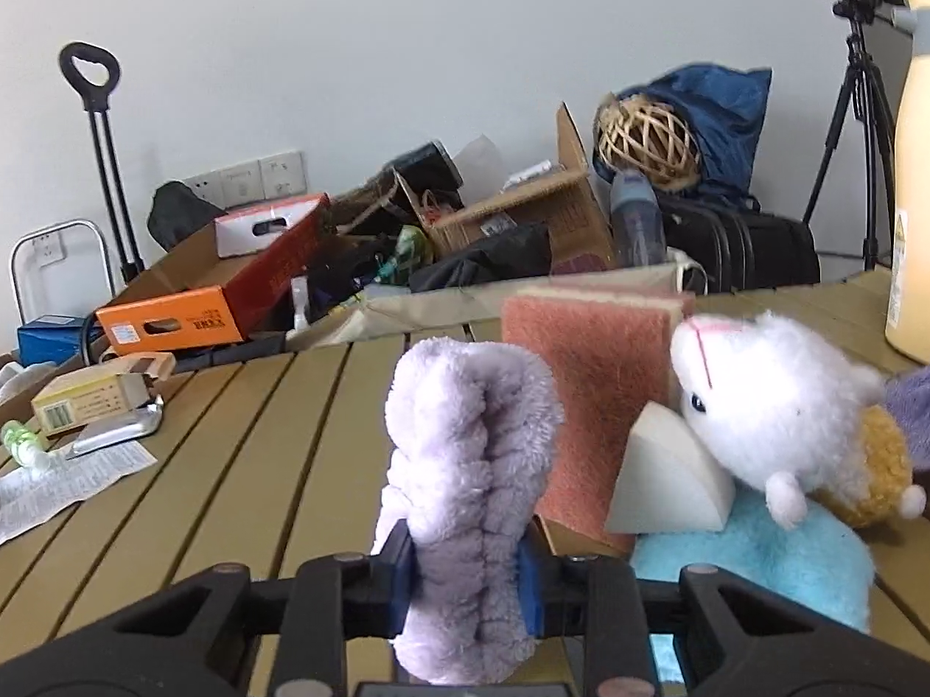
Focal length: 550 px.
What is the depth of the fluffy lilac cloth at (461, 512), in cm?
14.5
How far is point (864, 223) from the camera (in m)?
1.071
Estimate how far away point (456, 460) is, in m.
0.133
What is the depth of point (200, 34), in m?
0.848
